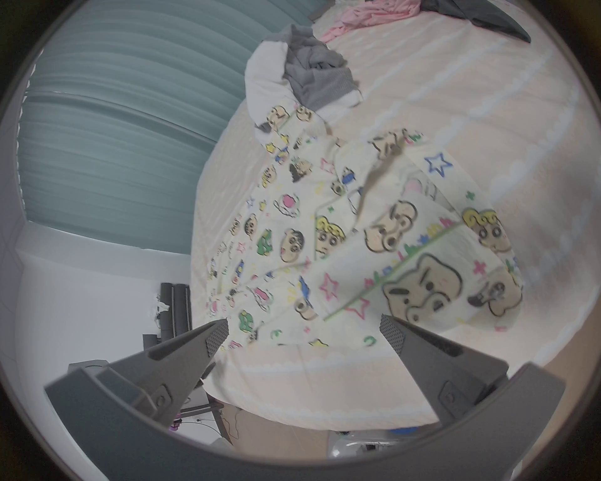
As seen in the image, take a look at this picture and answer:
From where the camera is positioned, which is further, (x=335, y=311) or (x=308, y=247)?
(x=308, y=247)

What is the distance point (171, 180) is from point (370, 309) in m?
1.823

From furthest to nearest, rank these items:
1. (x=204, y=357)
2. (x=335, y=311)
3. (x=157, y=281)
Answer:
(x=157, y=281), (x=335, y=311), (x=204, y=357)

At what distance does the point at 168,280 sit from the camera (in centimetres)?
166.4

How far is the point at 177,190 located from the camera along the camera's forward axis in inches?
53.03

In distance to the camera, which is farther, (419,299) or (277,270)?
(277,270)

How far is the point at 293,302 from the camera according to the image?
0.630 ft

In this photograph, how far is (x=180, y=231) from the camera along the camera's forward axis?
172.2 centimetres

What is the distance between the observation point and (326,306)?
0.148 m

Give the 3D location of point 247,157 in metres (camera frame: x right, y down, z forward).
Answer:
(-0.164, -0.259, 0.460)

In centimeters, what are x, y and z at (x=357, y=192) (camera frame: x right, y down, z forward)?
(5.8, -4.8, 15.4)

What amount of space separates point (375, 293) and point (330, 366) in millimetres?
120

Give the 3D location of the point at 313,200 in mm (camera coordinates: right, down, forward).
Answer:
(19, -54, 218)

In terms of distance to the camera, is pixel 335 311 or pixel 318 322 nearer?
pixel 335 311

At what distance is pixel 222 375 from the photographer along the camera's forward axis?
33.6 centimetres

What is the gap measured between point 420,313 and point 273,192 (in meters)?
0.278

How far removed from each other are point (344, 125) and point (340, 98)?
49mm

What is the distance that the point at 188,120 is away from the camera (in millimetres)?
922

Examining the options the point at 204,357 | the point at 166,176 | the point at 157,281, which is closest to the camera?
the point at 204,357

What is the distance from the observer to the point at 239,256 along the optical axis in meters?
0.346

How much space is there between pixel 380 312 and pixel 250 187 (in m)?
0.387

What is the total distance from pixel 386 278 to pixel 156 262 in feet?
8.028

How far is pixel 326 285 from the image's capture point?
0.147m
